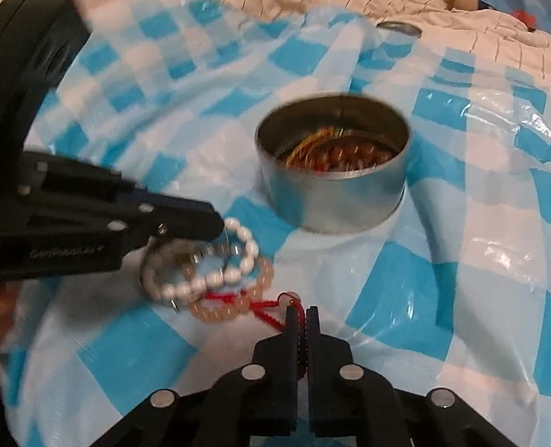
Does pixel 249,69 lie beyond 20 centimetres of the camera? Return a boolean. True
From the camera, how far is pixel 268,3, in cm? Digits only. 55.4
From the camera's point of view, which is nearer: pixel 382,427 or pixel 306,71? pixel 382,427
